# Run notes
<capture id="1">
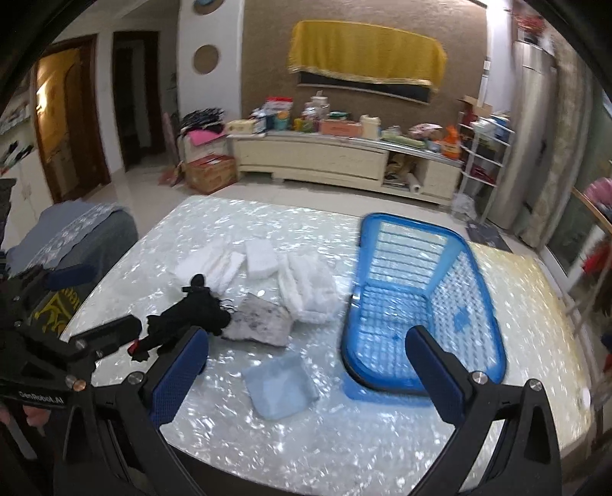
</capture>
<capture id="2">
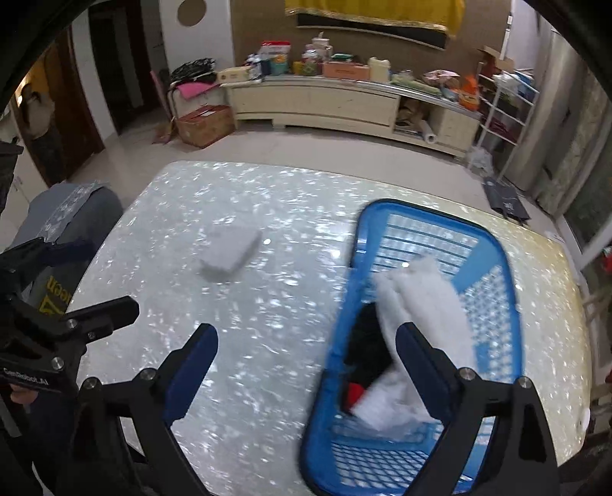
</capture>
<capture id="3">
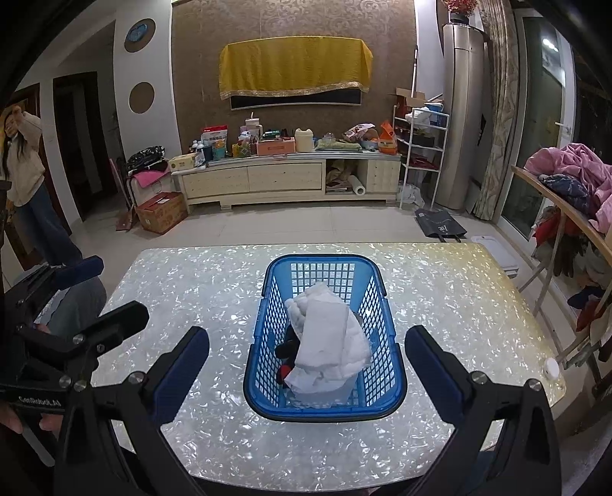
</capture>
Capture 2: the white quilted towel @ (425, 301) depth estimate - 0.2 m
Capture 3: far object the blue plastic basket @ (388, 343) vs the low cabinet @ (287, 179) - the low cabinet
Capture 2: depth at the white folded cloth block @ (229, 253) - 0.4 m
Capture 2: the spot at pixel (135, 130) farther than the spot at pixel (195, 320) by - 1.6 m
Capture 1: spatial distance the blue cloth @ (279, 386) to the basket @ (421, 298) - 0.3 m
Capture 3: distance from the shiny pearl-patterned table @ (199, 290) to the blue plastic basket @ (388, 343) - 0.4 m
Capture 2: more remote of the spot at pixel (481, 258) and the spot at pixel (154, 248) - the spot at pixel (154, 248)
